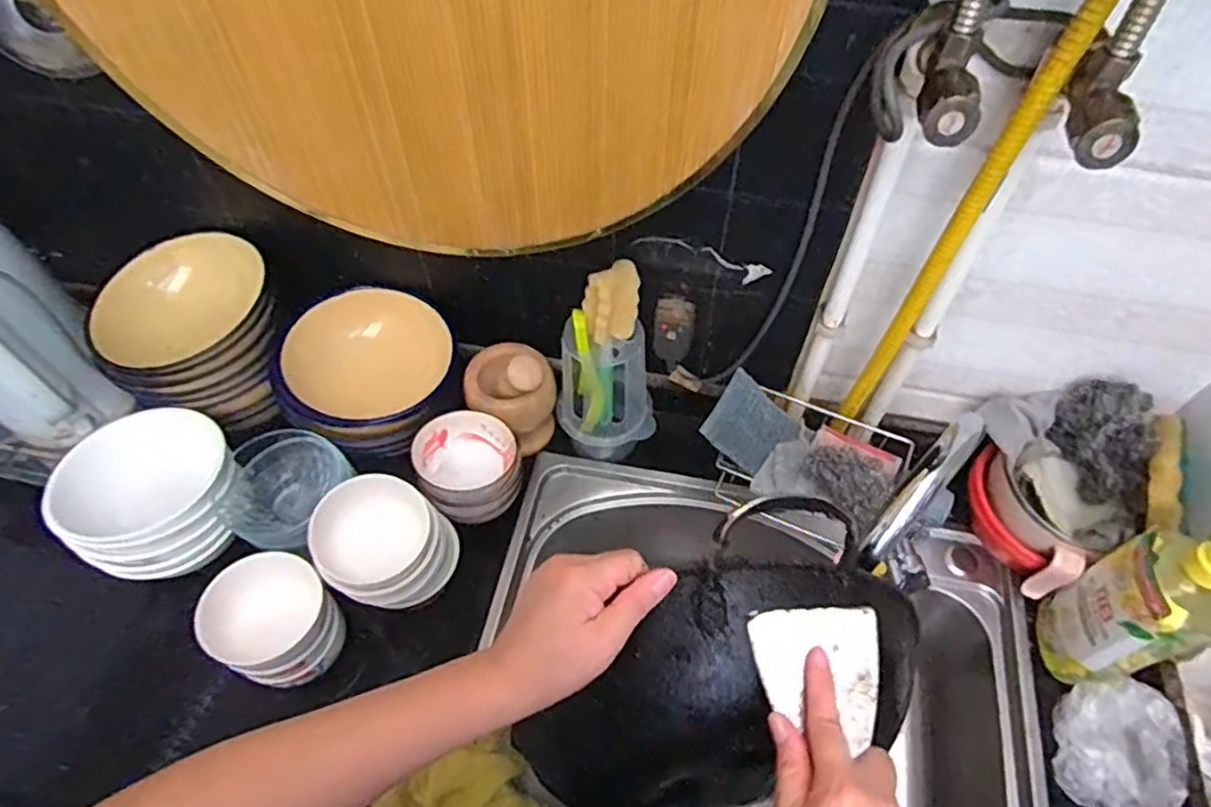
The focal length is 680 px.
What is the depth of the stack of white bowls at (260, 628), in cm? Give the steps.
Edges: (193, 619), (345, 619)
Actual size ≈ 14.7 cm
Size in pixels = 345 - 193 = 152 px
Distance from the camera = focal length · actual size / size in pixels = 680 · 14.7 / 152 = 65.8 cm
